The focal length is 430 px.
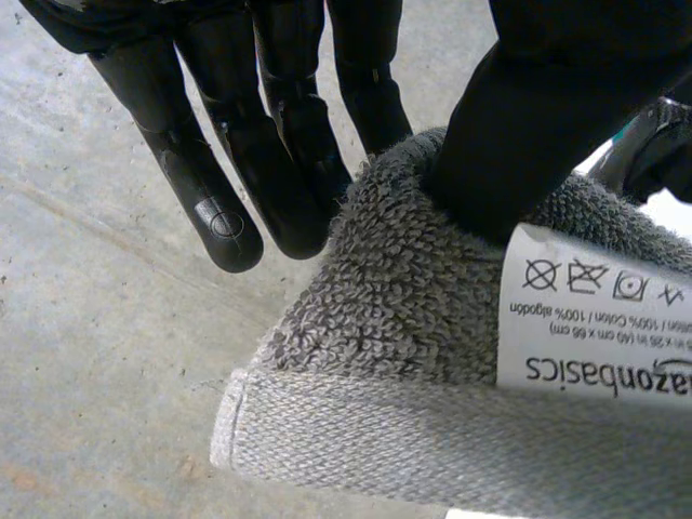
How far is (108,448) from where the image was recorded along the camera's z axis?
61.1cm

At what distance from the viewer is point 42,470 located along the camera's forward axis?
0.585m

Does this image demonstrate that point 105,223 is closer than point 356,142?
Yes

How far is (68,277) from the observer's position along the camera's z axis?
66.1 cm

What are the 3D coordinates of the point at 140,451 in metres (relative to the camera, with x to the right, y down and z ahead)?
(-0.304, 0.277, 0.619)

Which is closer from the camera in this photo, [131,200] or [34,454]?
[34,454]

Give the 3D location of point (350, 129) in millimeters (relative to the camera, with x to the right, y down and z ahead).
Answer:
(8, -275, 871)

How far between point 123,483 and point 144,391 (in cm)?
12.7

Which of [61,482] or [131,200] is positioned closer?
[61,482]

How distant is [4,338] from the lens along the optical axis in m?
0.617

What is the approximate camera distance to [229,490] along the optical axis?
0.633 meters

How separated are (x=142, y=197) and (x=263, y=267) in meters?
0.239

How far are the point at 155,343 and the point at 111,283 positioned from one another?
119 mm

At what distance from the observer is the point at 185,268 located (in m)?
0.710

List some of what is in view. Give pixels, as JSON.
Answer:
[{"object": "white care label", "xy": [595, 314]}]

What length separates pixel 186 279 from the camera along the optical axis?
0.705 metres

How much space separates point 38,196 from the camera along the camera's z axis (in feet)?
2.245

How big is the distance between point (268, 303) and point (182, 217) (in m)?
0.211
